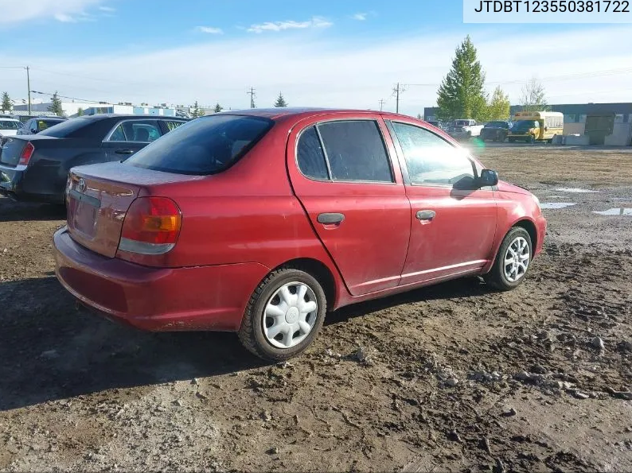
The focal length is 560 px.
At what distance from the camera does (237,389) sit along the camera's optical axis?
3334 mm

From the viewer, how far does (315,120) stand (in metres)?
3.90

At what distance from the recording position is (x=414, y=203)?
4.23 m

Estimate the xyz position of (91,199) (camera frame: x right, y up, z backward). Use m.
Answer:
(-1.41, 0.23, -3.53)

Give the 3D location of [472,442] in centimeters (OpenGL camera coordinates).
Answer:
(78, -103, -283)

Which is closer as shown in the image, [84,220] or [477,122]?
[84,220]

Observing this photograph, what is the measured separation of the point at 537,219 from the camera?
5.53m

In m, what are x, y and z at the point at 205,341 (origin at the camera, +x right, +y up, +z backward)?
(-0.78, -0.75, -4.00)

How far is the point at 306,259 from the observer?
3.68 m

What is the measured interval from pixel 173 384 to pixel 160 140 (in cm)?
194

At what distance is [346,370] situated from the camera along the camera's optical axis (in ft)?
11.8

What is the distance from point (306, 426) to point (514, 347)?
1799mm

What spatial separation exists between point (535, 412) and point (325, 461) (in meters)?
1.25

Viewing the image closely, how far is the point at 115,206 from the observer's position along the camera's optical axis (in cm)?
328

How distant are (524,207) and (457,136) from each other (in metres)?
47.7

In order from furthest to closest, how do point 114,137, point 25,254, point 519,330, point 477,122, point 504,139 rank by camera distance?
point 477,122 > point 504,139 > point 114,137 > point 25,254 > point 519,330

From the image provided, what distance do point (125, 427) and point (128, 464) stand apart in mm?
343

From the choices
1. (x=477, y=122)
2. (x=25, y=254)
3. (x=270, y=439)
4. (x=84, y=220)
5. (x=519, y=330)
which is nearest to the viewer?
(x=270, y=439)

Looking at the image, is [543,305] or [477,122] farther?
[477,122]

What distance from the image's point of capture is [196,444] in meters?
2.77

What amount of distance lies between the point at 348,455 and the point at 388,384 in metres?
0.79

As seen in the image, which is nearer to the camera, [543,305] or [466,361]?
[466,361]

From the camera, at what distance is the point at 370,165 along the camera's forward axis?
4.10 metres
